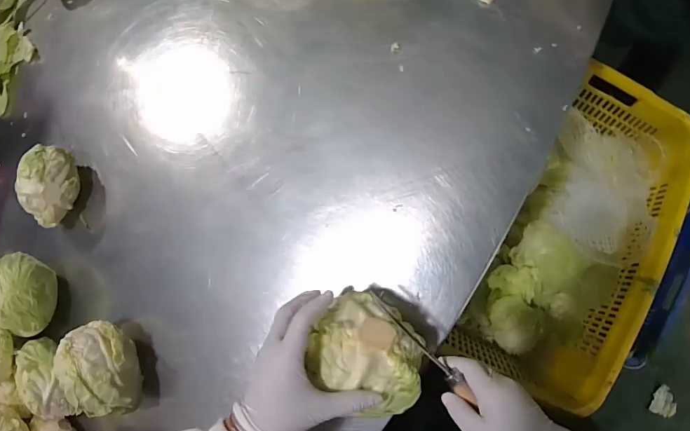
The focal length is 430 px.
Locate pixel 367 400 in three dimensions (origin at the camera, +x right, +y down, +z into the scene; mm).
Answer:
(16, 165, 360)

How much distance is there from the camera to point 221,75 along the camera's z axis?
23.08 inches

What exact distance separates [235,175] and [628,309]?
2.336 ft

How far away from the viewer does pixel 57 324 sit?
24.70 inches

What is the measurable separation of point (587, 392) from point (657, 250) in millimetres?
300

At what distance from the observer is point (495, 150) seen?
479 millimetres

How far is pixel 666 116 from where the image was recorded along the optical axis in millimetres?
671

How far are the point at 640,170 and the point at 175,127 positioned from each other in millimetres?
946

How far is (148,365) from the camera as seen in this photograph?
0.593 meters

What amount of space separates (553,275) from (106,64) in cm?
97.8

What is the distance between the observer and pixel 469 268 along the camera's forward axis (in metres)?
0.474

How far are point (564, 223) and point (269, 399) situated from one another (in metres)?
0.596

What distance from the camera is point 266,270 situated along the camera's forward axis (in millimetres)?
531

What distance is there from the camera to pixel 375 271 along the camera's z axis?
497 millimetres

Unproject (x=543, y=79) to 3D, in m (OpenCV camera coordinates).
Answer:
(0.247, -0.167, 0.478)

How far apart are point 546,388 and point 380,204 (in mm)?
542

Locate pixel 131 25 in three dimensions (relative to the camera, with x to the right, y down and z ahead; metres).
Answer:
(-0.407, -0.333, 0.675)

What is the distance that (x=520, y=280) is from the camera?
0.826 meters
